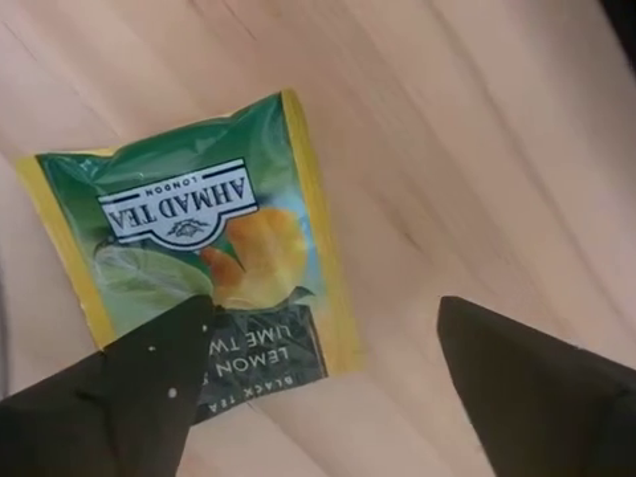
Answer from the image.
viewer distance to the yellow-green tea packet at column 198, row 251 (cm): 10
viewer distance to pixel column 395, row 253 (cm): 11
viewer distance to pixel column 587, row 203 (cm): 12
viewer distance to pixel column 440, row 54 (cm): 10
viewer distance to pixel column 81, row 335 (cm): 10
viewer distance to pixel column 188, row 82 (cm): 9
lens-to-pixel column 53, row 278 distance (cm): 10
